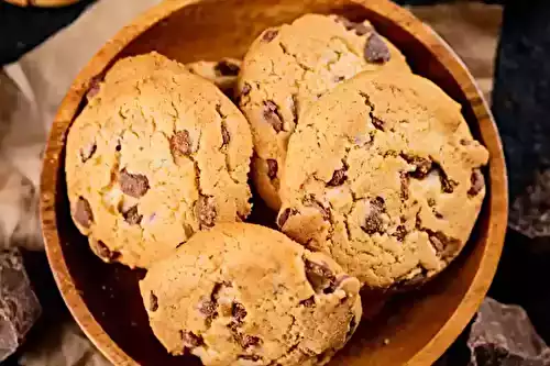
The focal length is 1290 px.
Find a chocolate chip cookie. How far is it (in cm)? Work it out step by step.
Position in the image: (383, 178)
Edge pixels: (378, 75), (389, 286)
Size in pixels = sqrt((389 - 378)^2 + (286 - 75)^2) = 211 px
Physical size: about 6.4 cm
Depth = focal length * physical size / size in pixels = 1290 * 6.4 / 211 = 39.1 cm
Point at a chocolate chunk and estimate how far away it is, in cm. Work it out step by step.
Position in the image: (319, 277)
Edge pixels: (304, 258), (332, 291)
Size in pixels = sqrt((332 - 304)^2 + (291 - 258)^2) = 43 px
Physical size: about 1.3 cm
Depth = focal length * physical size / size in pixels = 1290 * 1.3 / 43 = 39.0 cm
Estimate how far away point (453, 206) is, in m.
0.398
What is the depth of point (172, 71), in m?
0.401
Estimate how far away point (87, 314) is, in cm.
39.9
